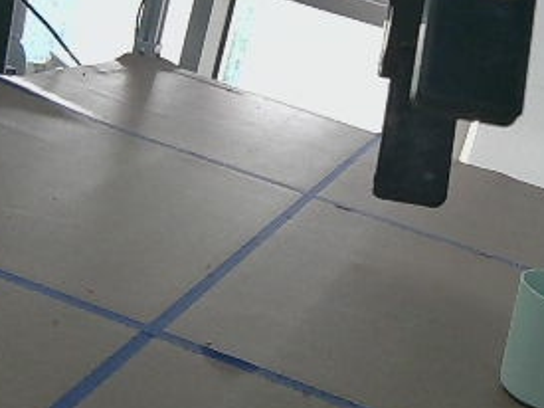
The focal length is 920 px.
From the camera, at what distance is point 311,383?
0.613 metres

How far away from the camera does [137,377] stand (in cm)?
57.0

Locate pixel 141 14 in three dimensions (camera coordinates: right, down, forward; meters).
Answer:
(-0.197, -0.287, 1.404)

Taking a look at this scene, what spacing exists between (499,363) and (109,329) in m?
0.302

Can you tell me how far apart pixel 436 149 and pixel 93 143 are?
749 mm

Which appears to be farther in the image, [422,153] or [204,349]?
[204,349]

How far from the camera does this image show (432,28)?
7.57 inches

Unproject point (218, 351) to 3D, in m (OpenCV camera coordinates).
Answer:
(-0.035, 0.099, 0.624)

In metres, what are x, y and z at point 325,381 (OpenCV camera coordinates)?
(0.036, 0.119, 0.620)

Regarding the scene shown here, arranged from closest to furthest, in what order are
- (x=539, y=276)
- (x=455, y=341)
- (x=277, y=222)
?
(x=539, y=276) → (x=455, y=341) → (x=277, y=222)

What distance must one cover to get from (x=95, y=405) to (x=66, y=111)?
0.578m

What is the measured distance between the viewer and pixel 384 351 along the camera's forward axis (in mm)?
683

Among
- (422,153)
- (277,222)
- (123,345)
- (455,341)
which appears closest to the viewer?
(422,153)

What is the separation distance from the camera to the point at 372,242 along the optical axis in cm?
90.4

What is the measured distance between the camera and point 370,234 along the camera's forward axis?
92.7 cm

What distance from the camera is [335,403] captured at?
600mm

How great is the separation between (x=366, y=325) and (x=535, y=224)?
46.9cm

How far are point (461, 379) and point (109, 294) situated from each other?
0.861 ft

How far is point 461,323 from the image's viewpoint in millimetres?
772

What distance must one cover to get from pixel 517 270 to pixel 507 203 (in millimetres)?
262

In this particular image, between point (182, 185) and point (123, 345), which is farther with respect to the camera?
point (182, 185)

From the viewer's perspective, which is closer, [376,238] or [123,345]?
[123,345]

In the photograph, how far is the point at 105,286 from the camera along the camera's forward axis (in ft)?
2.213
